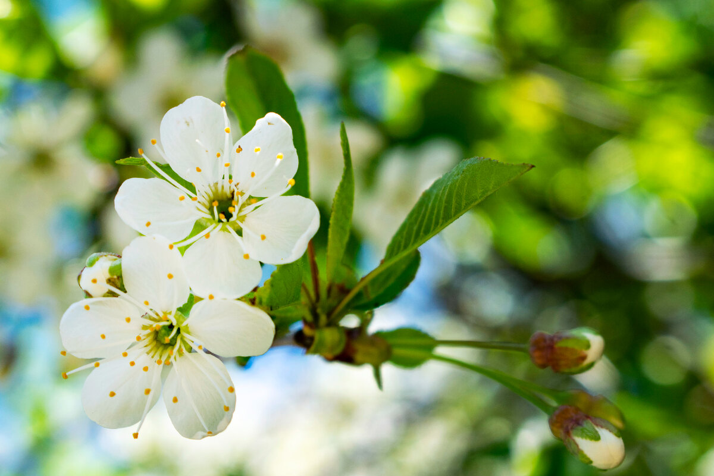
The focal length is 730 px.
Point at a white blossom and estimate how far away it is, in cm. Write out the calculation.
Position in the image: (160, 345)
Opposite edges: (65, 311), (258, 354)
Size in pixels = sqrt((258 - 65)^2 + (354 - 311)^2) = 198 px
Physical size: about 2.6 cm
Distance = focal length * physical size / size in pixels = 730 * 2.6 / 198 = 9.6 cm
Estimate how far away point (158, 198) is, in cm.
9.5
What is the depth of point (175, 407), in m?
0.096
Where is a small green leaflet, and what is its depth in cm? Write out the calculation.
Position in the image: (340, 213)
Opposite edges: (332, 281), (343, 122)
Size in pixels = sqrt((343 - 332)^2 + (281 - 122)^2) = 159 px
Physical size: about 2.1 cm
Distance = focal length * physical size / size in pixels = 730 * 2.1 / 159 = 9.6 cm
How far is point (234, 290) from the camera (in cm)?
9.1
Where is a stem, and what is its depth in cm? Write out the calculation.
Position in the image: (493, 376)
Opposite edges: (400, 349), (553, 407)
Size in pixels = sqrt((553 - 400)^2 + (407 - 349)^2) = 164 px
Physical size: about 2.4 cm
Distance = focal length * physical size / size in pixels = 730 * 2.4 / 164 = 10.7 cm
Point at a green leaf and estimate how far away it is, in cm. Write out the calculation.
Position in the image: (440, 210)
Opposite edges: (332, 311), (529, 164)
Size in pixels = sqrt((529 - 332)^2 + (311 - 164)^2) = 246 px
Physical size: about 3.1 cm
Distance = focal length * physical size / size in pixels = 730 * 3.1 / 246 = 9.2 cm
